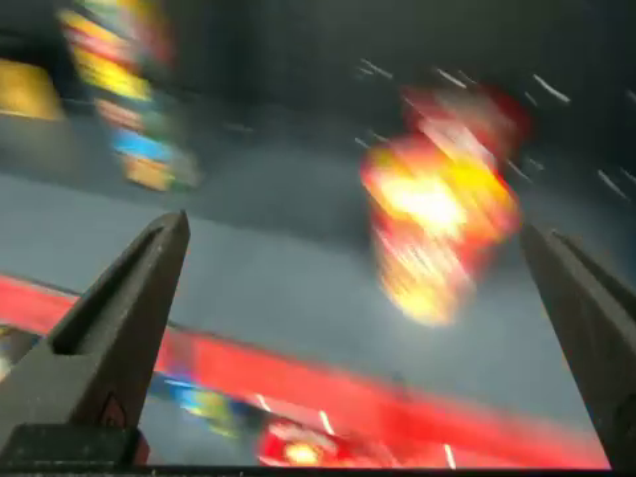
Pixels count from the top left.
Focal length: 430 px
need distance the point at (482, 80) to the point at (567, 117)
Report lengths in cm. Use a full sentence.
Answer:
The distance of the point at (482, 80) from the point at (567, 117) is about 9.9 centimetres.
Report the depth value at the point at (618, 167). Report lengths in cm. Use a full sentence.
Answer:
The camera is separated from the point at (618, 167) by 46.8 centimetres.
the point at (147, 139) further than 20 centimetres from cam
Write 1 for yes and 0 for no.
Answer:
1
How far from the camera would you say the point at (598, 319) is in cm? Use a full sentence.
Answer:
The range from the camera to the point at (598, 319) is 8.4 centimetres.
